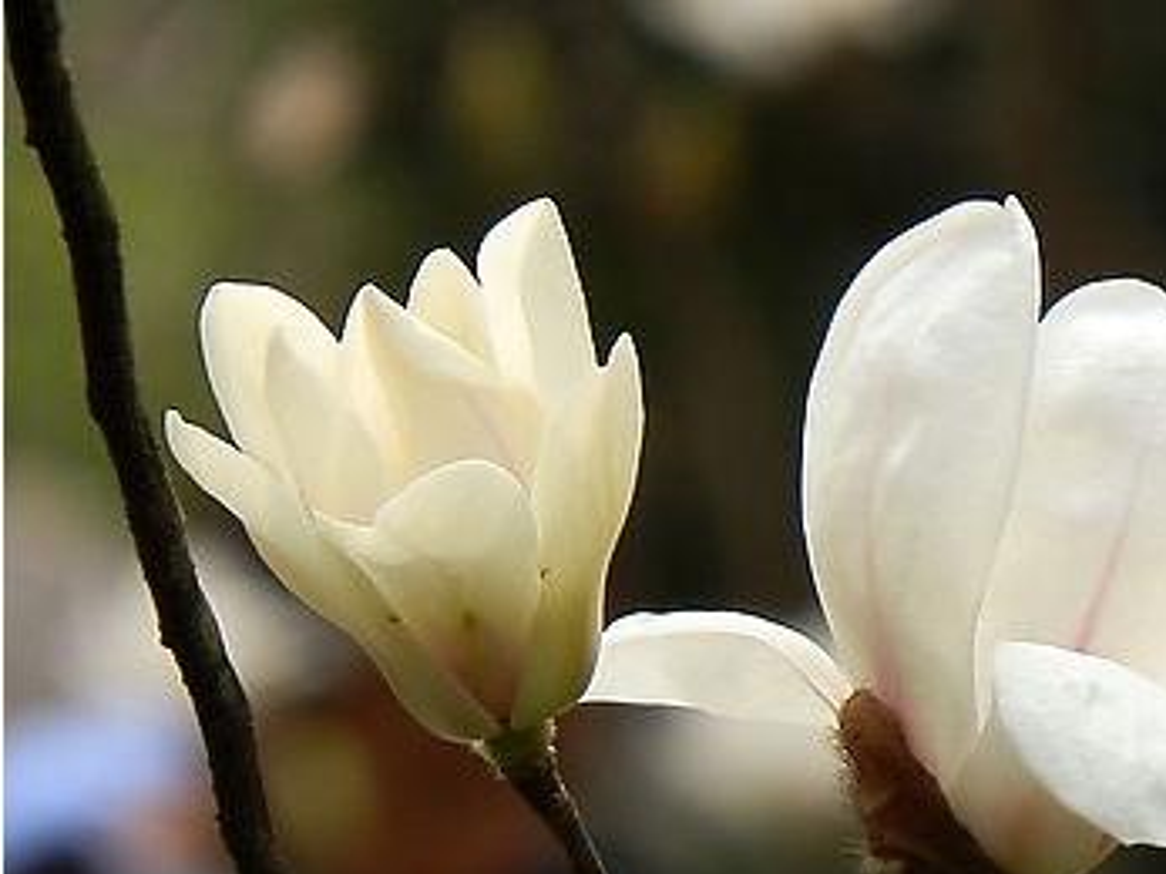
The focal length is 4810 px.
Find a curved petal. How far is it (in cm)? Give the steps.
Pixel: (919, 458)
Edge pixels: (919, 754), (952, 210)
Span in pixels = √((952 − 919)² + (754 − 210)²) = 545 px
Actual span ≈ 6.3 cm
Distance from the camera = focal length × actual span / span in pixels = 4810 × 6.3 / 545 = 55.6 cm
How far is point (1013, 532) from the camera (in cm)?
57.0
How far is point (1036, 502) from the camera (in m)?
0.569
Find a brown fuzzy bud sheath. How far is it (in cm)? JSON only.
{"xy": [919, 821], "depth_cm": 58.2}
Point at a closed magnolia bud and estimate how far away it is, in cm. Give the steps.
Pixel: (438, 472)
Edge pixels: (357, 297), (552, 714)
Span in pixels = √((552 − 357)² + (714 − 297)²) = 460 px
Actual span ≈ 5.4 cm
Distance from the camera = focal length × actual span / span in pixels = 4810 × 5.4 / 460 = 56.5 cm
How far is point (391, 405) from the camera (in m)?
0.560
